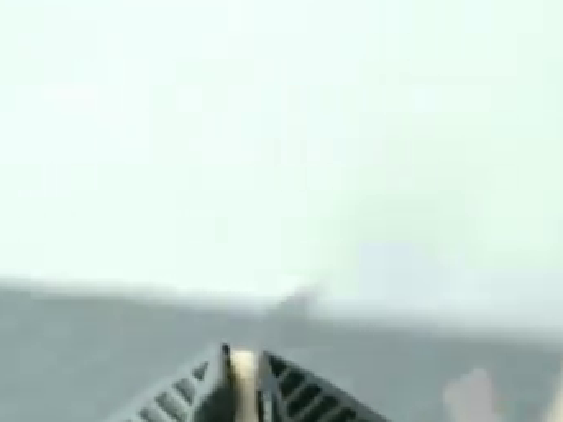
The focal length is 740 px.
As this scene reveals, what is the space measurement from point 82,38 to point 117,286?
194mm

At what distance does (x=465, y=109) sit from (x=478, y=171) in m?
0.05

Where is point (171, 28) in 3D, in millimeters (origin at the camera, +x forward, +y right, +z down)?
(474, -69, -114)

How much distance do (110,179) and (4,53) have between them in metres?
0.11

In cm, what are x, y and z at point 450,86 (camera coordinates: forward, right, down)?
(48.0, 10.9, -8.0)

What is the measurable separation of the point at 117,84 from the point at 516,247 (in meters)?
0.31

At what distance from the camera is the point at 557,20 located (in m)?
0.44

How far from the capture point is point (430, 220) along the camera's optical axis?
0.55 meters

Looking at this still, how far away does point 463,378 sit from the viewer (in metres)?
0.50

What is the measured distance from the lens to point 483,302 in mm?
583

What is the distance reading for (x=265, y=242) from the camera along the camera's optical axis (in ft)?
1.90

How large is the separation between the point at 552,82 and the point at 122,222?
0.33 m

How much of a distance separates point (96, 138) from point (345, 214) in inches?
7.43

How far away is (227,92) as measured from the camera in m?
0.50

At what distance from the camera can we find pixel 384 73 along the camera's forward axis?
18.81 inches

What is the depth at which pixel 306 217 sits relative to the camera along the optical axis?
56.0cm

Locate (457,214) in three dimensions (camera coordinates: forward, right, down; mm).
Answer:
(545, 130, 2)

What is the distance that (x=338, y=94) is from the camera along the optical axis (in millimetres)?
492
